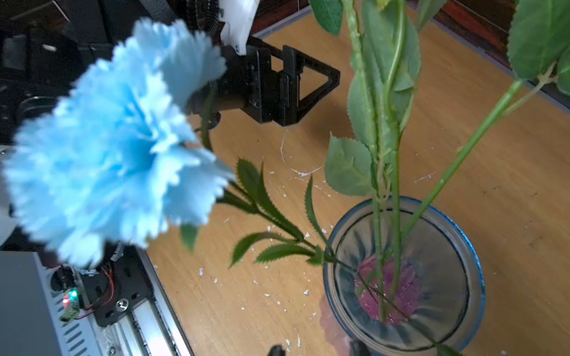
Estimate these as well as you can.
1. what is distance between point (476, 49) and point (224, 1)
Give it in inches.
Estimated: 22.5in.
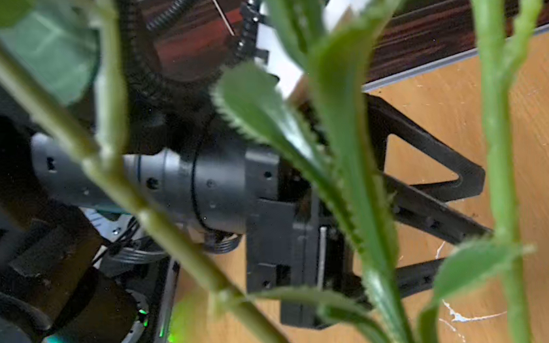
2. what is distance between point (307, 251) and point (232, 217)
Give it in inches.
Estimated: 1.9in.
